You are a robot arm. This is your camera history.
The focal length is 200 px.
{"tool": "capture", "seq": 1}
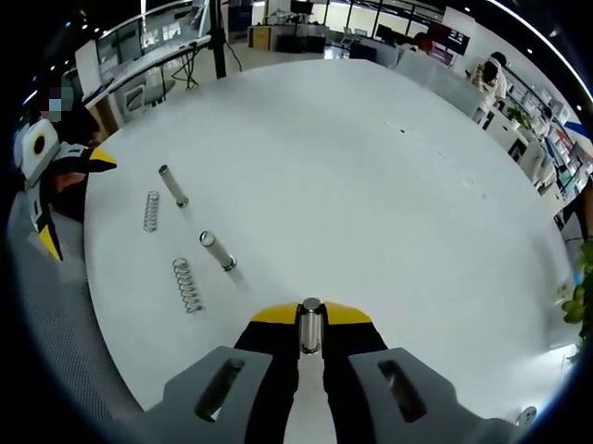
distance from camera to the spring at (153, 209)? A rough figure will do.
0.20 m
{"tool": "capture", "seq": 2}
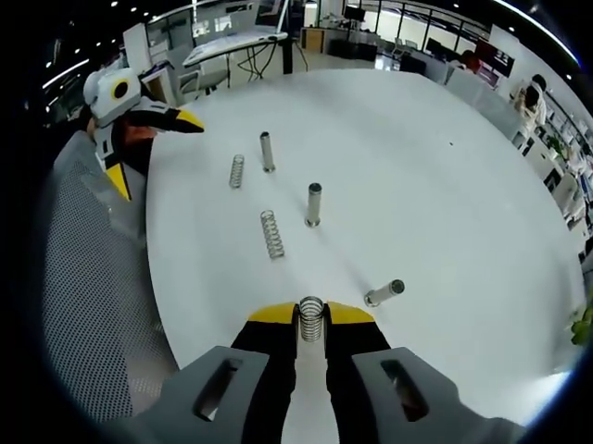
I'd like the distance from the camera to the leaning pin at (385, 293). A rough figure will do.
0.14 m
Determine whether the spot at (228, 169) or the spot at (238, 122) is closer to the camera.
the spot at (228, 169)
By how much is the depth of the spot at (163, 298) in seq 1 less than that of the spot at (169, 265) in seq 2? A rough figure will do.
0.04 m
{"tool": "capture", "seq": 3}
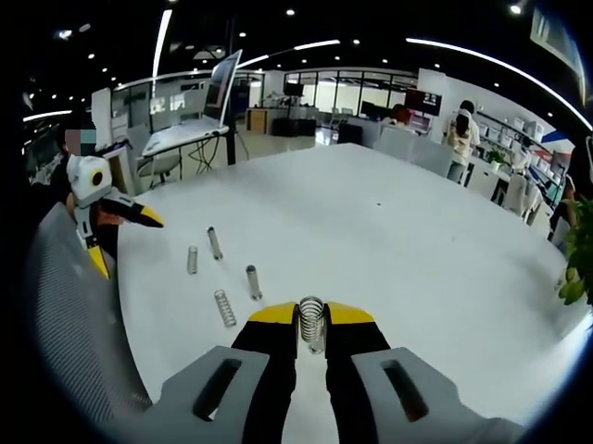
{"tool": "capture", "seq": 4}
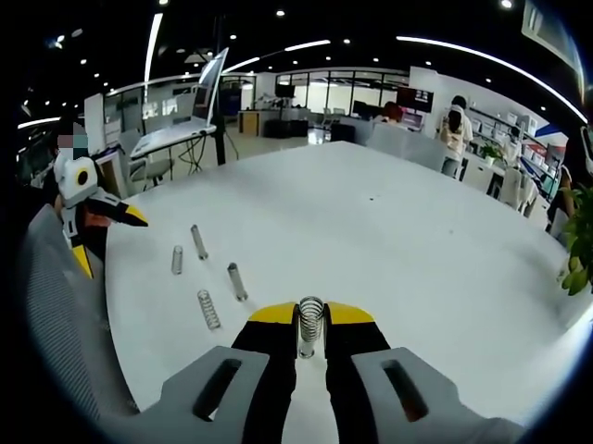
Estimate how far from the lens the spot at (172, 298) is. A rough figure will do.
0.20 m
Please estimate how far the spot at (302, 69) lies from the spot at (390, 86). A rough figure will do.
2.84 m
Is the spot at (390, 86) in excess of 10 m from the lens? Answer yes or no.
no
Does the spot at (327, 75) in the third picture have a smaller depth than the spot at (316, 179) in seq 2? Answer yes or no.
no
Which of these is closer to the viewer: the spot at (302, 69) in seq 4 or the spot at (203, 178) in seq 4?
the spot at (203, 178) in seq 4
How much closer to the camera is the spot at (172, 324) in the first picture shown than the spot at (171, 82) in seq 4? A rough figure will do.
3.53 m
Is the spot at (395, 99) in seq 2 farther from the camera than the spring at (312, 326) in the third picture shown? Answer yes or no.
yes
